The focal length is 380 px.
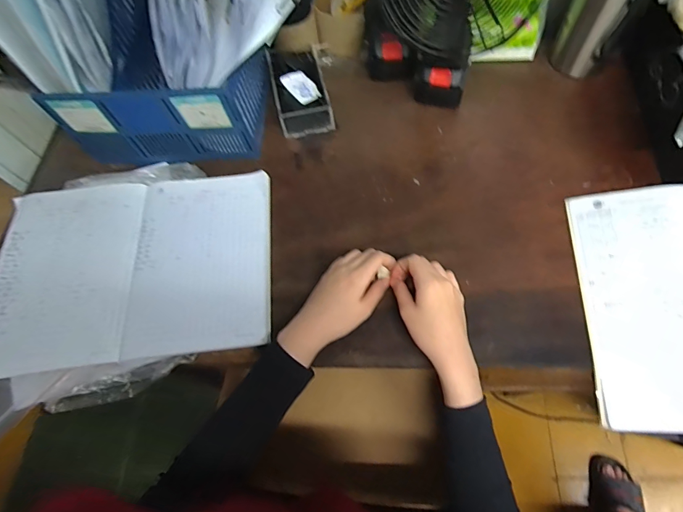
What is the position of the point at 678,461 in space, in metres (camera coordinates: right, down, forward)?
(0.911, 0.554, 0.947)

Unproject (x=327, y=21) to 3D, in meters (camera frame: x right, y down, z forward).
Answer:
(-0.019, -0.380, 0.629)

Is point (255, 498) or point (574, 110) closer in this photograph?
point (255, 498)

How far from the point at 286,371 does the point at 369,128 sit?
38.0cm

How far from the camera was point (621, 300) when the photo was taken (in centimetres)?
43.6

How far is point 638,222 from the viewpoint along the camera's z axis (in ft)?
1.49

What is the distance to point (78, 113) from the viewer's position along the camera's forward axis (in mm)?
515

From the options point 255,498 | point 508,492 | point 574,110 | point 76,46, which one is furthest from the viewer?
point 574,110

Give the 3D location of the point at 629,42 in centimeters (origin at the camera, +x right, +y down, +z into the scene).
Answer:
(45.6, -33.8, 56.2)

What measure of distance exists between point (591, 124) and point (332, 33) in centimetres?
44.2

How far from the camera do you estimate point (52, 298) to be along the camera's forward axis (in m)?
0.51

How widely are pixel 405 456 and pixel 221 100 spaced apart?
56.3 cm

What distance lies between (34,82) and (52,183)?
0.505ft

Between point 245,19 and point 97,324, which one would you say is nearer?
point 245,19

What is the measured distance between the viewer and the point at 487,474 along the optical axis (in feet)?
1.27

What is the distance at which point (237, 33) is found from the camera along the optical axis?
450 millimetres

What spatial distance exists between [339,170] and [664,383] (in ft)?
1.60

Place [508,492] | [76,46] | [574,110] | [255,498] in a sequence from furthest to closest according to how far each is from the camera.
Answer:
[574,110] → [76,46] → [255,498] → [508,492]

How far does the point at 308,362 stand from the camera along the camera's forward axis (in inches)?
17.41

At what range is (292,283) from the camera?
50.4cm

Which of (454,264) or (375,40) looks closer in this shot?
(454,264)

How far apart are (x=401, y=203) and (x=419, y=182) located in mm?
46

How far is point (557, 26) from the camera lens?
58.6cm
